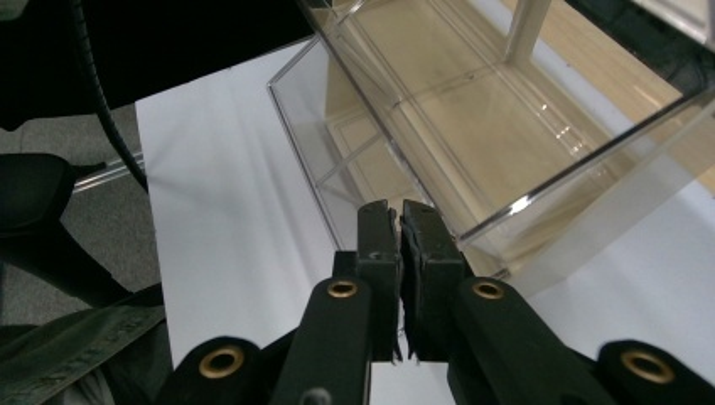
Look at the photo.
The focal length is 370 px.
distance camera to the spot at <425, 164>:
23 cm.
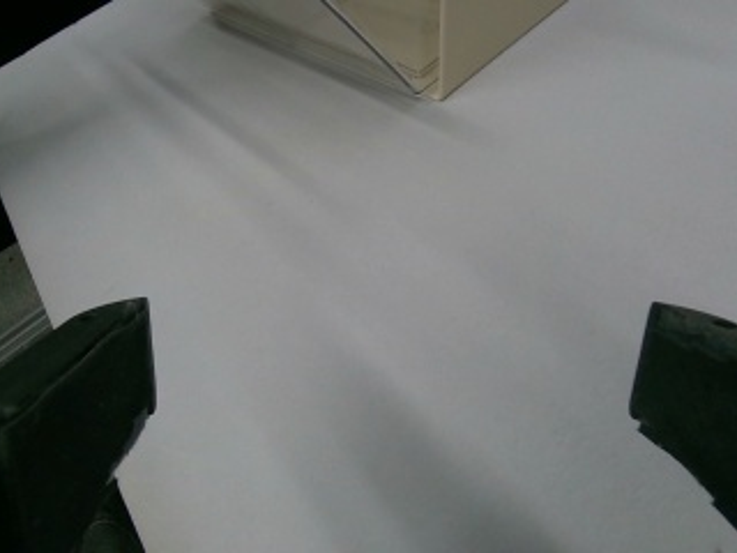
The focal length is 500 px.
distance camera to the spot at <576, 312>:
17 cm.
